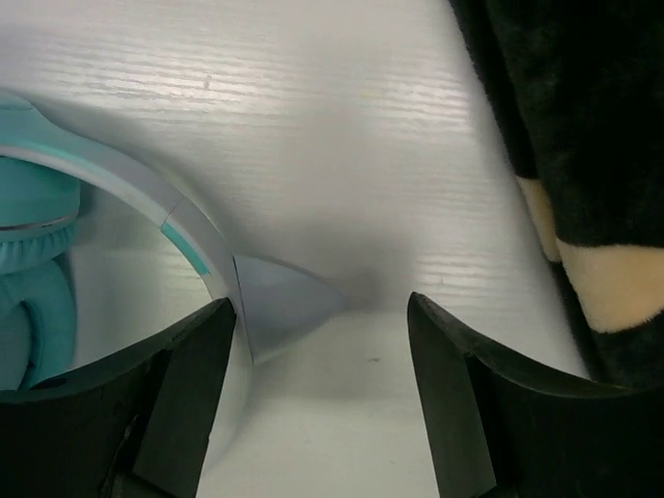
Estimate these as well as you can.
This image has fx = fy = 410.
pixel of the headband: 125,197
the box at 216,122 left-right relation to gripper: not in frame
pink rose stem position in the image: pink rose stem not visible
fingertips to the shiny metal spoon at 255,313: shiny metal spoon not found
